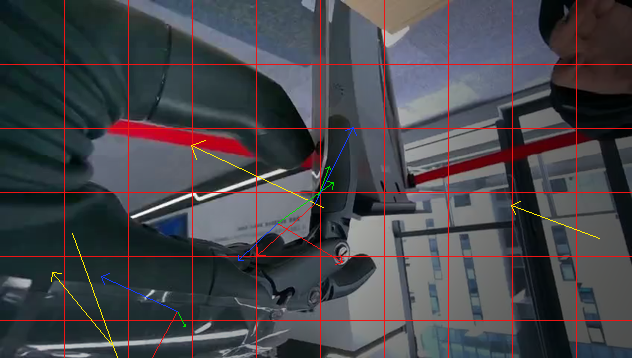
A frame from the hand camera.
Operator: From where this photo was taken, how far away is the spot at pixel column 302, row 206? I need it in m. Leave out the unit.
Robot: 3.70
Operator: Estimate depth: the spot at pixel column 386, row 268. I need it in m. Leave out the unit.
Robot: 3.64
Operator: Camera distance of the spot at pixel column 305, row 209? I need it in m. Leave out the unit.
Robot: 3.67
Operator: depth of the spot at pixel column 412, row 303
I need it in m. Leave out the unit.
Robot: 3.77
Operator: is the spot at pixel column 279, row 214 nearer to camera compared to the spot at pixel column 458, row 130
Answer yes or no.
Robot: No.
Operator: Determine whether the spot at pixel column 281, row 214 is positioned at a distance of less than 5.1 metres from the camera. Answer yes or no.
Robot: Yes.
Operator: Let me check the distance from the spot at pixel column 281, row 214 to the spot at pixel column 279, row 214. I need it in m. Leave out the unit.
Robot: 0.03
